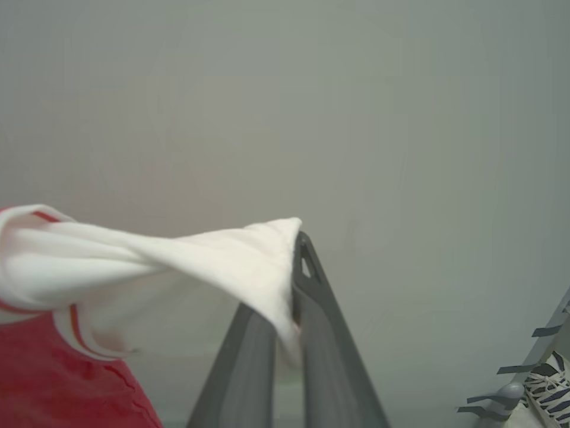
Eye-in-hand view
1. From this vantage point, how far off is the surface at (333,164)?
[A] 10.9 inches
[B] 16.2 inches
A
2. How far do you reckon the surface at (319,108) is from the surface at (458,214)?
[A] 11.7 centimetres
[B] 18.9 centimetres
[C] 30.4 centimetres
B
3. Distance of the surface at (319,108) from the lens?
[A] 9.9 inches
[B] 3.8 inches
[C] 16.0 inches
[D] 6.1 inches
A
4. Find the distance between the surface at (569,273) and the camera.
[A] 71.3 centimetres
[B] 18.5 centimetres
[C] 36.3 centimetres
C
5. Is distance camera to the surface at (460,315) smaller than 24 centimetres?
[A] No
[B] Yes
A
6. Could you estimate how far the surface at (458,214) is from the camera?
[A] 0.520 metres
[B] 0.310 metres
B
